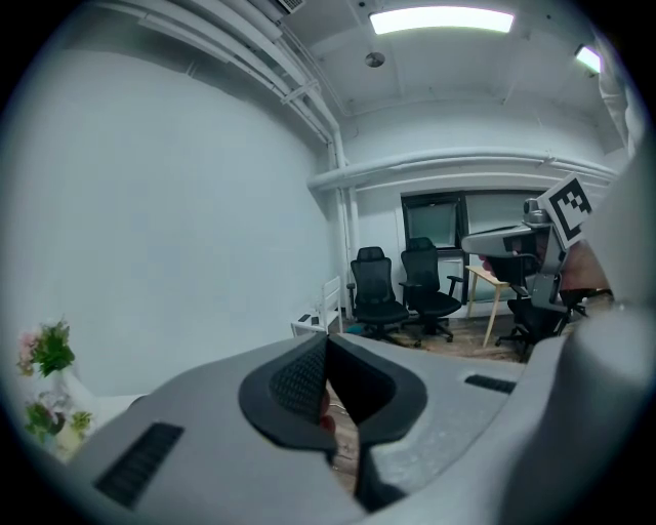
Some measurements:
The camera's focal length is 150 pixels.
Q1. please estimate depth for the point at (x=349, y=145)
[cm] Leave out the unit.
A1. 204.0

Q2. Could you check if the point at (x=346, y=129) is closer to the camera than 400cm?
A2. Yes.

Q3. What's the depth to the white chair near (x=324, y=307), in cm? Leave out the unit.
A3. 135.2

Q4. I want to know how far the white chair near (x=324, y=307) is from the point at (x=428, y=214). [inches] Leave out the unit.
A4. 87.4

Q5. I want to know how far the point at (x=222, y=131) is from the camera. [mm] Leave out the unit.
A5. 878

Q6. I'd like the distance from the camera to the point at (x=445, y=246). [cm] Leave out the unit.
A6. 219.3

